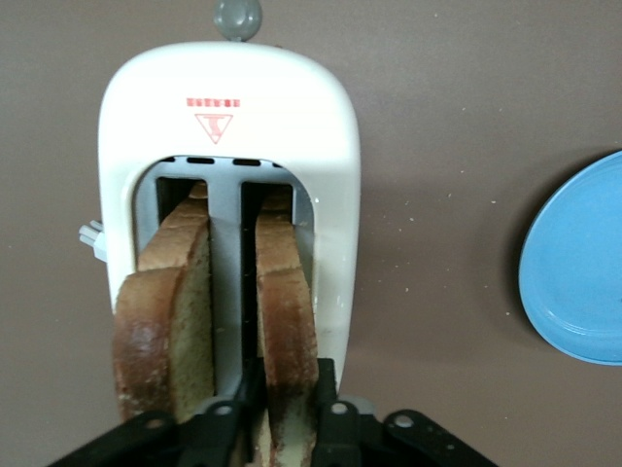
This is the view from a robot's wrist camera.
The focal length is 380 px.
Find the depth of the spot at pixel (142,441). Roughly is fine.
10cm
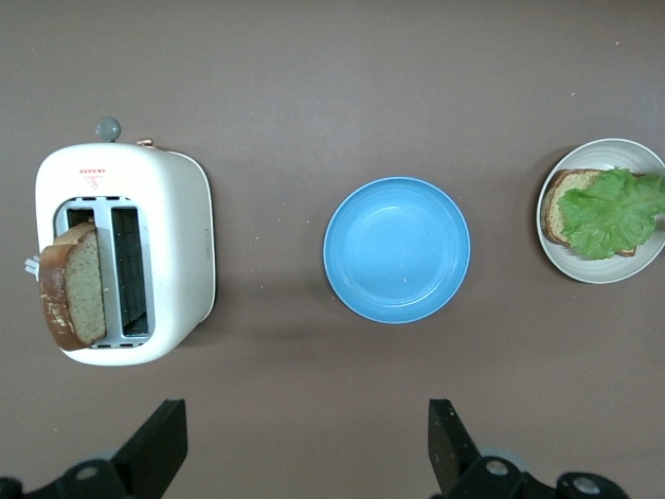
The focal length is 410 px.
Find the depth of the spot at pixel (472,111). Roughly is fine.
55cm
